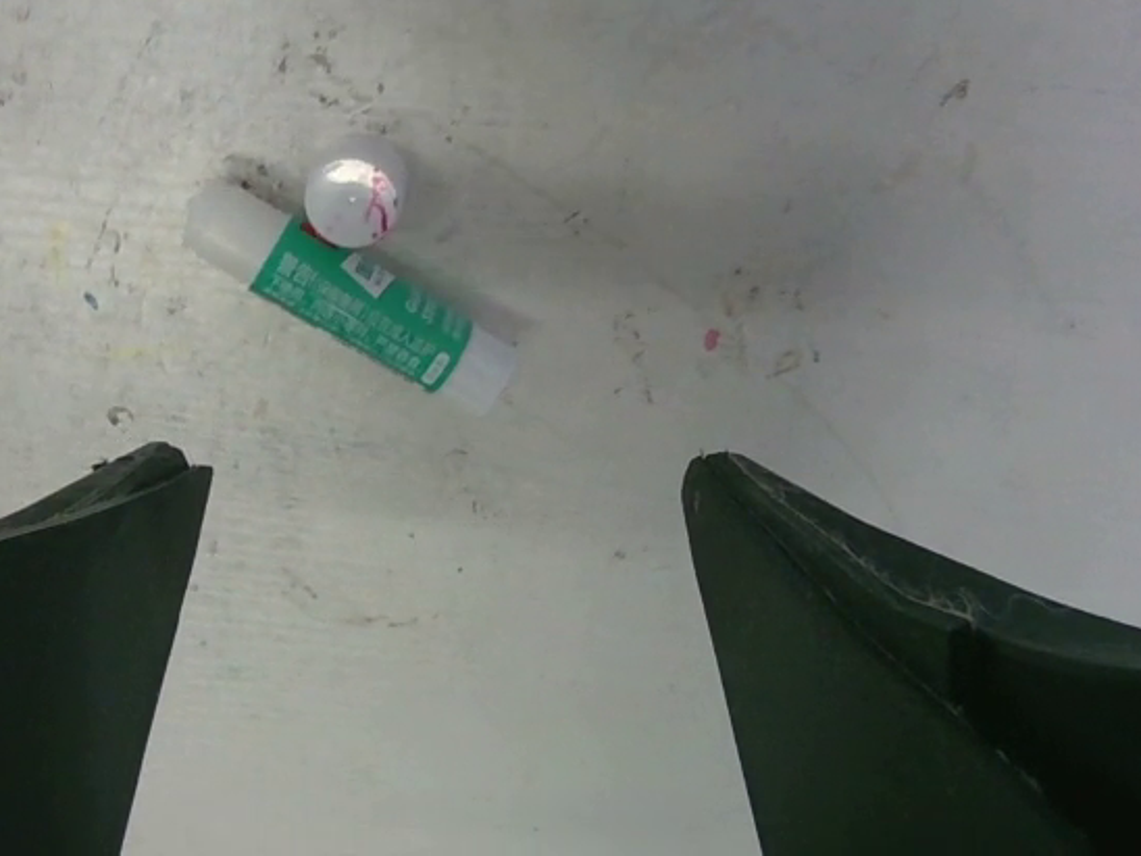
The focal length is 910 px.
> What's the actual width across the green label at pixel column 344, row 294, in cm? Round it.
2 cm
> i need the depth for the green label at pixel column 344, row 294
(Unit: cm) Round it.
20 cm
